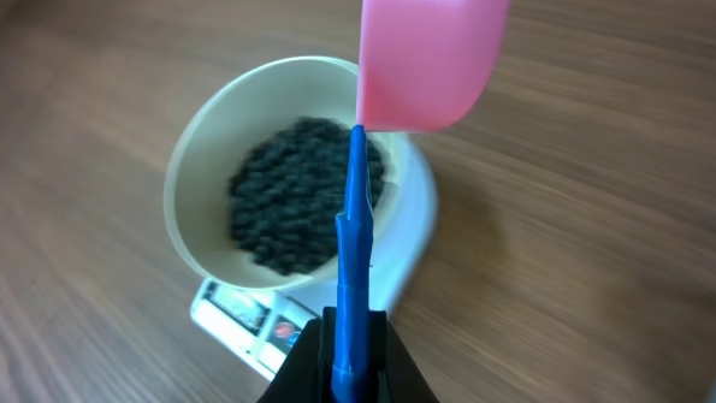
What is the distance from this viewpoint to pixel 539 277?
0.911ft

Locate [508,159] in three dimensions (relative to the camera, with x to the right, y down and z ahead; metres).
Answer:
(0.120, -0.034, 0.313)

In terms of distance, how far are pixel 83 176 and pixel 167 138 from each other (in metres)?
0.123

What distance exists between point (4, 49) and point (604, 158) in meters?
0.875

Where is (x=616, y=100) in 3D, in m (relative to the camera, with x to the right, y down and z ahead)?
(0.201, -0.079, 0.303)

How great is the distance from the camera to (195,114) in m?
0.439

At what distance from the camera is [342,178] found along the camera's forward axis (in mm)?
292

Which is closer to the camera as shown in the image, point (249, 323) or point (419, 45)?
point (419, 45)

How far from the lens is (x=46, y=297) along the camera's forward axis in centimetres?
41.3

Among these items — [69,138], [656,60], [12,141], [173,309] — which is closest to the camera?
[656,60]

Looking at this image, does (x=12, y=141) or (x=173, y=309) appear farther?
(x=12, y=141)

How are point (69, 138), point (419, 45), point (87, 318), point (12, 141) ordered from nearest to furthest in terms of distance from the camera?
point (419, 45)
point (87, 318)
point (69, 138)
point (12, 141)

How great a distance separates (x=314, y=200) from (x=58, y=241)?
34.6 cm

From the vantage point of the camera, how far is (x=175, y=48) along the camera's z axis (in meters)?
0.493

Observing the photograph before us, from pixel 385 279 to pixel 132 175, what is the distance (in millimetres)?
325

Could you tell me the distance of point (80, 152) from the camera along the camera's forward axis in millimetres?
479

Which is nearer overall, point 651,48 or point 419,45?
point 419,45

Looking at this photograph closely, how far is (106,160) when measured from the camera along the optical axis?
1.503 feet

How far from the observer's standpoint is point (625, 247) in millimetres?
268

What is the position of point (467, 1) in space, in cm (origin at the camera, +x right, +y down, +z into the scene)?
(2.4, -4.4, 8.6)

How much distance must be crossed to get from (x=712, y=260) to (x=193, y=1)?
0.607 meters

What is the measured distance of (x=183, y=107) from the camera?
0.449m

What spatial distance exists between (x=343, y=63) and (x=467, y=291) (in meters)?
0.186
